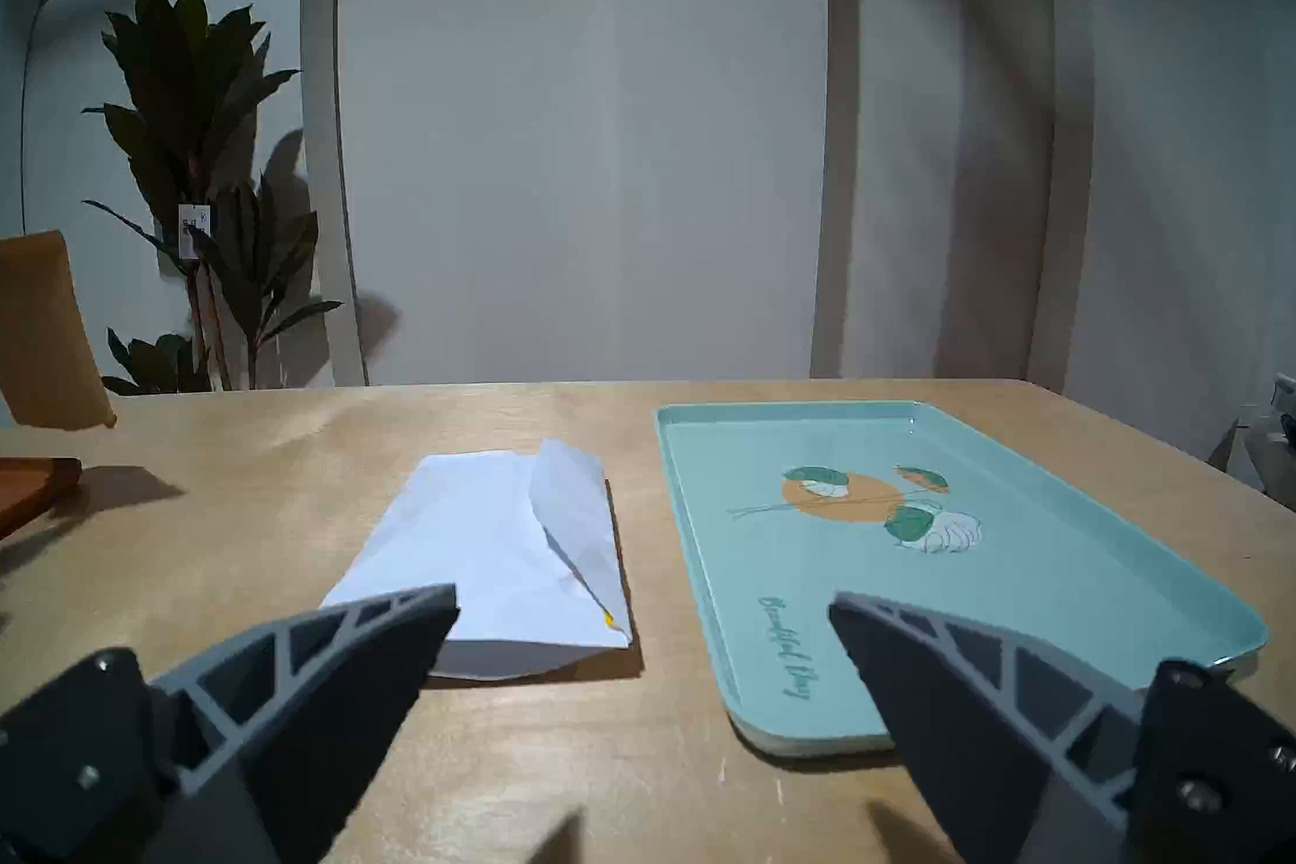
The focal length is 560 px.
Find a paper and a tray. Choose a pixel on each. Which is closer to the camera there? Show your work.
Paper: pixel (514, 527), depth ≈ 24.6 cm
Tray: pixel (803, 503), depth ≈ 32.9 cm
Compare the depths: 24.6 < 32.9
Closer to the camera: paper
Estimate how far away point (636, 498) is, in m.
0.346
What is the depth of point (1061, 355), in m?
1.569
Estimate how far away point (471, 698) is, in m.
0.193
